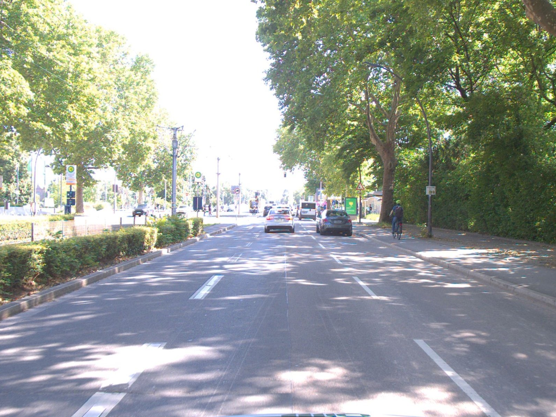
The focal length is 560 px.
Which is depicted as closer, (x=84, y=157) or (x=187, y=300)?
(x=187, y=300)

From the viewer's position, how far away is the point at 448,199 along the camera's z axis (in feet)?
110

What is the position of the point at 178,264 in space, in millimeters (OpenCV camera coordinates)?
(-2726, 1481, 15559)

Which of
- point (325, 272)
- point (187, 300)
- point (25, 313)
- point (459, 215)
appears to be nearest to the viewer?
point (25, 313)

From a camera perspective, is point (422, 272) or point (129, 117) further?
point (129, 117)

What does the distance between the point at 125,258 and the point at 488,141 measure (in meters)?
16.9

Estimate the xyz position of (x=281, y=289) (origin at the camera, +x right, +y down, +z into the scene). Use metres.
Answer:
(0.06, 1.44, 10.43)

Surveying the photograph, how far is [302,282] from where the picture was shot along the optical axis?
11.4 metres

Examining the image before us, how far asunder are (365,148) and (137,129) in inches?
1049

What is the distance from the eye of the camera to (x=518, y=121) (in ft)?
77.9

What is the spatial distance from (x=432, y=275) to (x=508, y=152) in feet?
39.7

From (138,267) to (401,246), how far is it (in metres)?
11.7

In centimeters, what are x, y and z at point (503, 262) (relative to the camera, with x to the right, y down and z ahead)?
(628, 144, 1543)

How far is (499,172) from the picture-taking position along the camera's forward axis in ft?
84.2

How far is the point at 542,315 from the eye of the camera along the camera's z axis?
8598 mm

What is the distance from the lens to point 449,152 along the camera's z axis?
124 ft

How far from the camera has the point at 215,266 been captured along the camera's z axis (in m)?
15.0

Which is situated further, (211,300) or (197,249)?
(197,249)

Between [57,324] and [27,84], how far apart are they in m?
34.2

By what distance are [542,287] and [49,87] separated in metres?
39.5

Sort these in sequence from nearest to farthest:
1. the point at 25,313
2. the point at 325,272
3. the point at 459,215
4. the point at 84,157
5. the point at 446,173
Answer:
the point at 25,313, the point at 325,272, the point at 459,215, the point at 446,173, the point at 84,157

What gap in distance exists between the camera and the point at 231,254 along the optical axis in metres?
18.5

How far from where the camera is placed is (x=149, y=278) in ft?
41.2
